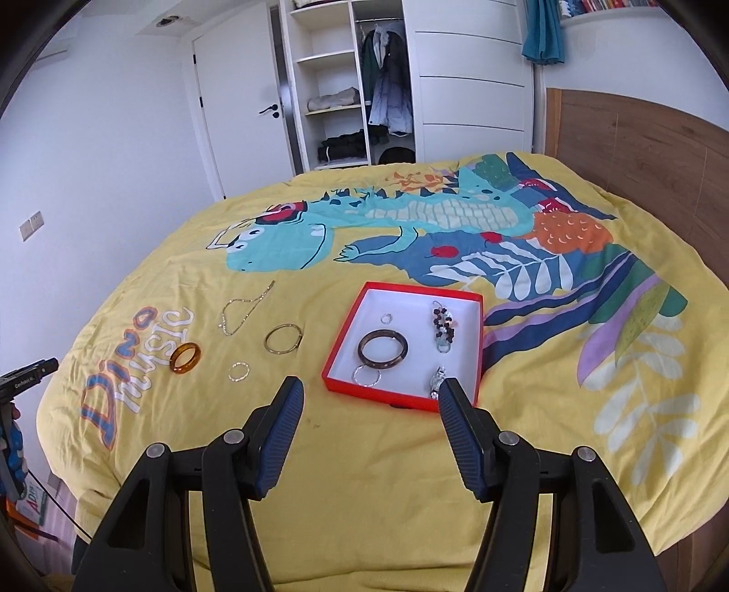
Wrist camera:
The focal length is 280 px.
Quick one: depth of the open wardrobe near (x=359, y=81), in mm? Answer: ~1214 mm.
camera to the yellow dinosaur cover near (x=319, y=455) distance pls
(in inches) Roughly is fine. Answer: ~12 in.
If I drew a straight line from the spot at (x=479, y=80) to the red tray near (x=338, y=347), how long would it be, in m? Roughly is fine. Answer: ~1.64 m.
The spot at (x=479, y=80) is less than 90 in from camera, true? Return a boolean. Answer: True
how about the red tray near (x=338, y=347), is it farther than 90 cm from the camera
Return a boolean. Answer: False
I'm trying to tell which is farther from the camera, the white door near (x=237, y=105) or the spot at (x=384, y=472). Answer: The white door near (x=237, y=105).
